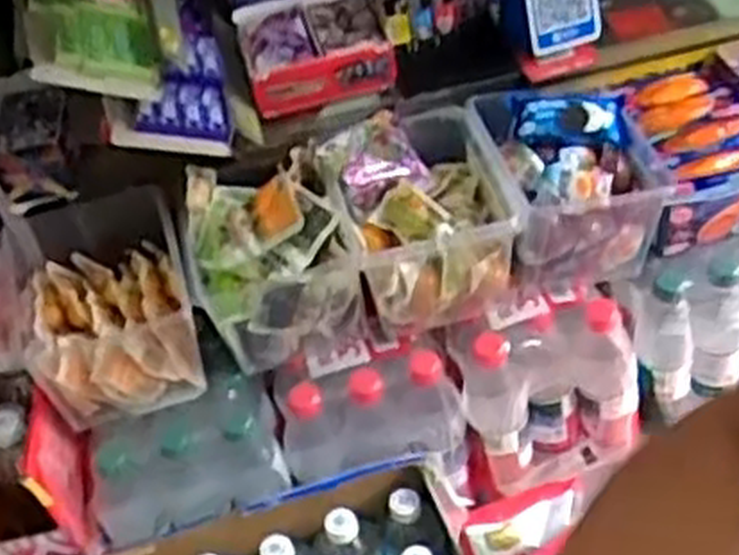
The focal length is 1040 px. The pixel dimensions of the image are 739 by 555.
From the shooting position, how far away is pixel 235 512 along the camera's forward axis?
1.027 m

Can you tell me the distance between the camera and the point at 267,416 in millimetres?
1080

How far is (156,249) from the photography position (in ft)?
3.526

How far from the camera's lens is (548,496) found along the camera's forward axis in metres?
1.115

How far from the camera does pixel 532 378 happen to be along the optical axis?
3.401 feet

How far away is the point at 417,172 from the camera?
102.9 centimetres

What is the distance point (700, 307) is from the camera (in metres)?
1.019

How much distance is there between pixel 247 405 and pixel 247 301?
120mm

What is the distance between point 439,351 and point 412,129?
0.750 feet

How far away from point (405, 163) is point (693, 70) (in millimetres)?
334

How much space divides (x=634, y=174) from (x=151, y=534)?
592 mm

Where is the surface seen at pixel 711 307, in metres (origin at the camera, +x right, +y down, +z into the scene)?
(0.347, 0.030, 1.019)

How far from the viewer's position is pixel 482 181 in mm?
1038

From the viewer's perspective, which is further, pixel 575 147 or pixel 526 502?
pixel 526 502

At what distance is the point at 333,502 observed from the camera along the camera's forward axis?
1.034 m

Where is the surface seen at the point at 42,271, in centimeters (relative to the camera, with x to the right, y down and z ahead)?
(-32.2, -0.6, 107.2)

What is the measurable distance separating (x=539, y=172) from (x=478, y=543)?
414 millimetres

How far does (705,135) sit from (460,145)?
0.251 metres

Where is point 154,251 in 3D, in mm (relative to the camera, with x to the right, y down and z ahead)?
(-213, -26, 1074)
